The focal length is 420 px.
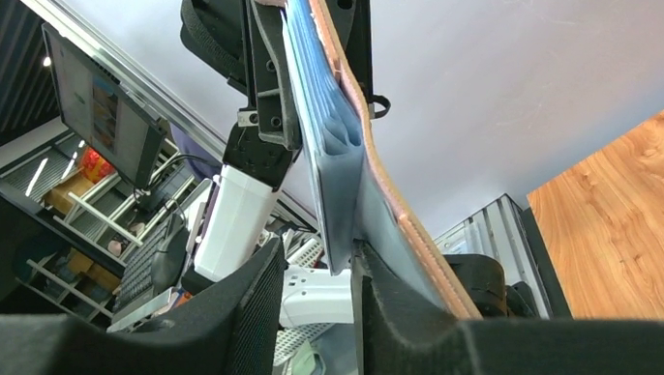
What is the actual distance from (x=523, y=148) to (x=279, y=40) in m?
0.574

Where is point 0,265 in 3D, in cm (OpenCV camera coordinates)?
(-320.2, 75.4, 399.1)

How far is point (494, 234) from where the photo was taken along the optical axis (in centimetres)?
66.7

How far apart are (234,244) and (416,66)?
389 millimetres

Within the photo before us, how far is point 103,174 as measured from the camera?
4144 mm

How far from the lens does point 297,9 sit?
117mm

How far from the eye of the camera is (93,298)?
416.6 centimetres

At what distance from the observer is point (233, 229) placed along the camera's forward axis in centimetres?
41.4

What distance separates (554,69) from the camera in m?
0.598

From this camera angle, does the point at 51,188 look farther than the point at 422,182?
Yes

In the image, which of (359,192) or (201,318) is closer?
(201,318)

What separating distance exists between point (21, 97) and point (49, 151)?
0.559m

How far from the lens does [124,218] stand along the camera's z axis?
414.3 centimetres

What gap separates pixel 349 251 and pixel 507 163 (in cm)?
62.2

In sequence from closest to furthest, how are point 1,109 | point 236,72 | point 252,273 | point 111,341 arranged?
point 111,341
point 252,273
point 236,72
point 1,109

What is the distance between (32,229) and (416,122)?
4.581 meters

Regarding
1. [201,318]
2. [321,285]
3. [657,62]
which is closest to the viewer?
[201,318]

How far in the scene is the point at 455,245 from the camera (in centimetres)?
72.9

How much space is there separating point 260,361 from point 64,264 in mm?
4868

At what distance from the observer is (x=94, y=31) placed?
2.232 ft

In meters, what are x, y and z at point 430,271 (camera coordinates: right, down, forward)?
(0.022, 0.019, 0.092)

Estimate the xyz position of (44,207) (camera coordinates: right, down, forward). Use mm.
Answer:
(-2771, 192, 3990)

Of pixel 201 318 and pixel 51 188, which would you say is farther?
pixel 51 188
